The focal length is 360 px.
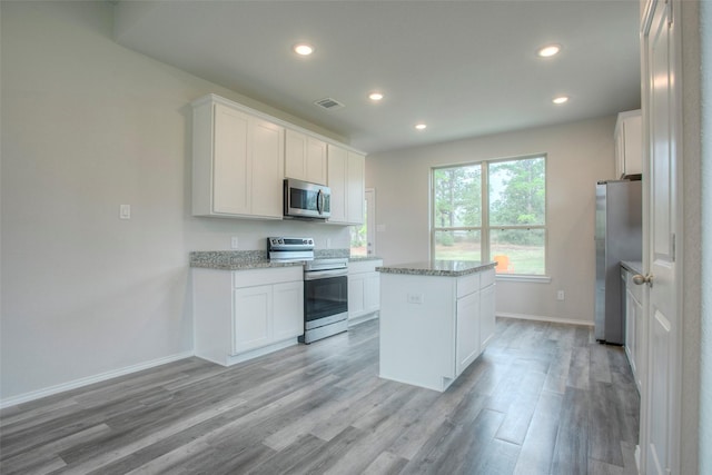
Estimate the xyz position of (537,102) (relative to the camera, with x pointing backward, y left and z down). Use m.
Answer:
(-4.01, -2.02, -1.50)

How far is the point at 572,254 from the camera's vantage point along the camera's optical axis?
4.70 m

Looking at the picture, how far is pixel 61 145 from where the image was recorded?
256 centimetres

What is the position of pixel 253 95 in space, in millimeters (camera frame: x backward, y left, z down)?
(-3840, 1096, -1517)

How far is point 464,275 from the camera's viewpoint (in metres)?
2.67

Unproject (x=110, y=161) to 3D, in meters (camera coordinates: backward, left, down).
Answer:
(-2.82, 1.92, -0.59)

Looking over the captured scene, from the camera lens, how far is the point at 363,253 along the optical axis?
6.60 meters

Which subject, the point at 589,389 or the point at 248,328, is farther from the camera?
the point at 248,328

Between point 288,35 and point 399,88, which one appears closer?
point 288,35

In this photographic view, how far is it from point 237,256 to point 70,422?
1884 millimetres

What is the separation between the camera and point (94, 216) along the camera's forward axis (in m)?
2.71

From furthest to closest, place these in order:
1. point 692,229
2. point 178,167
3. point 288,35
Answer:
point 178,167
point 288,35
point 692,229

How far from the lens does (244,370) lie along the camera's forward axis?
2.98m

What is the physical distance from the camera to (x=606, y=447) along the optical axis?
1867mm

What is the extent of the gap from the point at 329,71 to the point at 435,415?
2.92m

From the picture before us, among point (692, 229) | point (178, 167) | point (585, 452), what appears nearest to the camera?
point (692, 229)

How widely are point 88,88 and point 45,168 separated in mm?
698

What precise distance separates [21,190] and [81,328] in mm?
1036

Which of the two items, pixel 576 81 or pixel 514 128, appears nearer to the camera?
pixel 576 81

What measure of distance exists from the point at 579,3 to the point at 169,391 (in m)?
3.83

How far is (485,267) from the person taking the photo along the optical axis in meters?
3.16

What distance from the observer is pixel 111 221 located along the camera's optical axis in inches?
111

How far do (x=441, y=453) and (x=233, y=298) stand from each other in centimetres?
200
